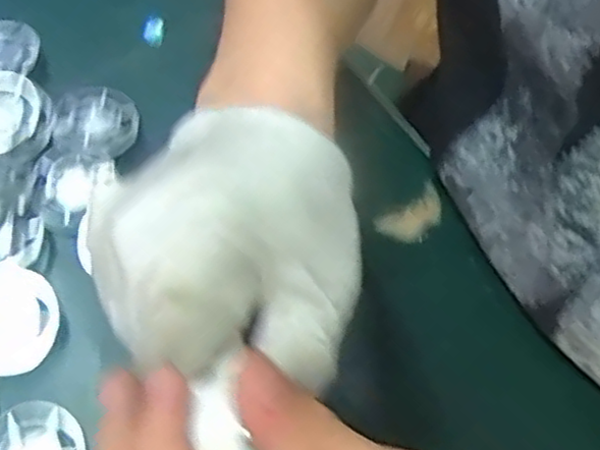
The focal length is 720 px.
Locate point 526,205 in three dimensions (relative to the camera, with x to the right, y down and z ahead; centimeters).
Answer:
(9.9, -0.9, 31.5)

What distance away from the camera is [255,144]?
0.740ft

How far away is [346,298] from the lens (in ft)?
0.73

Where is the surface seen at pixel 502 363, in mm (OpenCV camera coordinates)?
(93, 64, 331)

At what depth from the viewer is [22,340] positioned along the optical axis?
0.956ft

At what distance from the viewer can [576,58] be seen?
0.24 metres

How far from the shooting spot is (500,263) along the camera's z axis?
32.3 cm

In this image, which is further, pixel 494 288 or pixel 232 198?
pixel 494 288

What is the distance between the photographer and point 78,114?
0.34 meters

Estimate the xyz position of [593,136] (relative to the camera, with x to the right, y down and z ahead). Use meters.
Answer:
(0.107, -0.032, 0.262)

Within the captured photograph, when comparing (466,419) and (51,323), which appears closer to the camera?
(51,323)

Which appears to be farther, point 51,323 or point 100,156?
point 100,156

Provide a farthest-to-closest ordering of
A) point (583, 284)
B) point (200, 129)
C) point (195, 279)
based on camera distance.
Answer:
1. point (583, 284)
2. point (200, 129)
3. point (195, 279)

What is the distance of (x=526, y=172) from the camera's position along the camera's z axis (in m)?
0.32

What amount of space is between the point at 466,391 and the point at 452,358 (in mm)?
16

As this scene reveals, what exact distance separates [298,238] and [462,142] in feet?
0.49

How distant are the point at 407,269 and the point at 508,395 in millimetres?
73

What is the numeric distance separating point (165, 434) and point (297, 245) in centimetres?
6.8

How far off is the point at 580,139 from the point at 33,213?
230 millimetres

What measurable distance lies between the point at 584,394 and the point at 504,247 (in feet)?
0.24

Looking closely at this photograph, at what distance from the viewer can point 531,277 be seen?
1.037 ft

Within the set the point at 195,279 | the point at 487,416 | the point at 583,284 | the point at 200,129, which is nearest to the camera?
the point at 195,279

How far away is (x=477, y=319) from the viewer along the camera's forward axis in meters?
0.33
